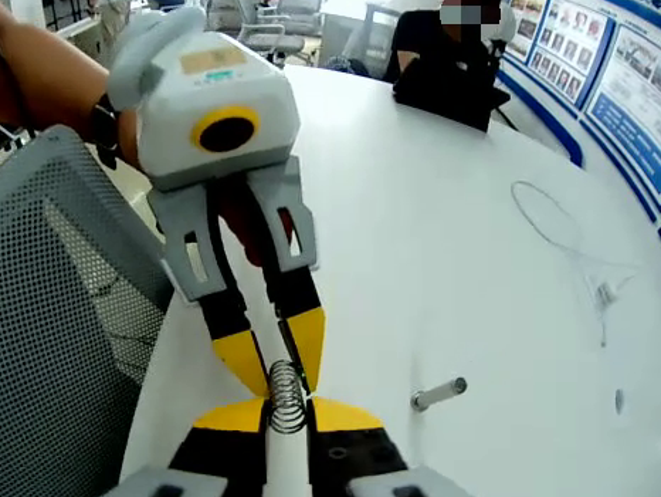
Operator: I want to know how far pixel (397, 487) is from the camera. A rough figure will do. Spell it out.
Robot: Five centimetres.
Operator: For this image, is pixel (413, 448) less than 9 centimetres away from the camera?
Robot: No.
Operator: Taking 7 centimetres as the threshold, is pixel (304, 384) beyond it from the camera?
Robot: Yes.
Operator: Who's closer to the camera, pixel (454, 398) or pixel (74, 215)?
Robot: Pixel (74, 215).
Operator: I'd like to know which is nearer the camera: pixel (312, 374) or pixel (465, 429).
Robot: Pixel (312, 374).
